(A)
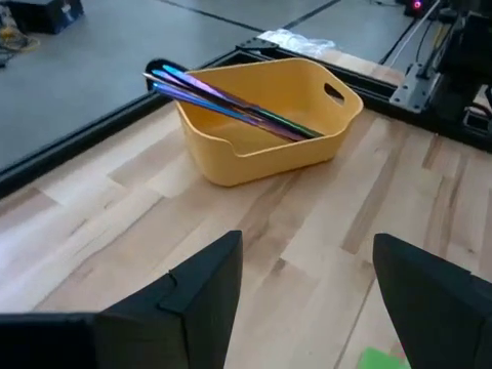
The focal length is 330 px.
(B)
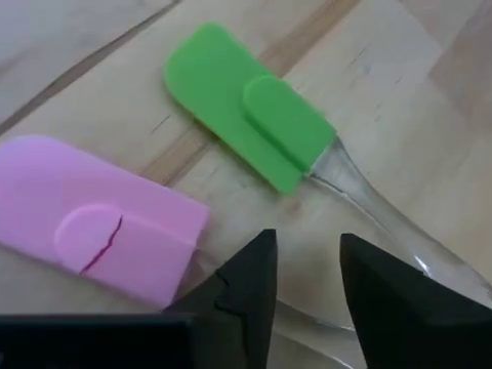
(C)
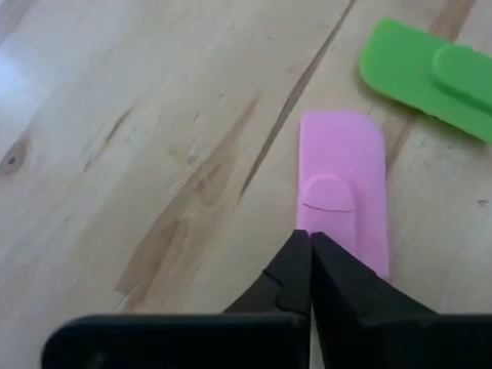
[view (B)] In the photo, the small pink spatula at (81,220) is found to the left of the gripper.
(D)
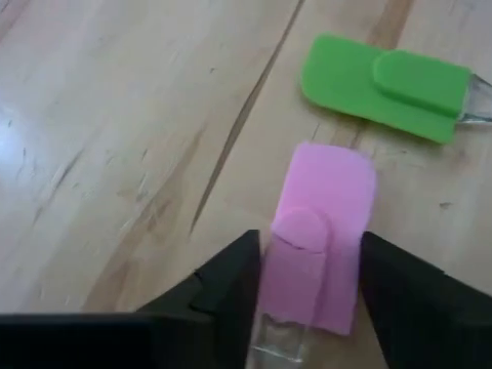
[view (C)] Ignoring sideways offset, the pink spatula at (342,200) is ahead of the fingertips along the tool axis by 0.008 metres.
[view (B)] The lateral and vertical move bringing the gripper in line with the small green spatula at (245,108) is 0.020 metres to the left and 0.044 metres up.
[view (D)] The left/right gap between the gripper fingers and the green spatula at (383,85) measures 0.026 metres to the right.
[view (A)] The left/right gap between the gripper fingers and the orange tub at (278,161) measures 0.012 metres to the left.
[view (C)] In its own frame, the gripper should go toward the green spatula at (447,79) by 0.051 metres to the right and 0.051 metres up.
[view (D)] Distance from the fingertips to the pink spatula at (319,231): 0.008 metres.
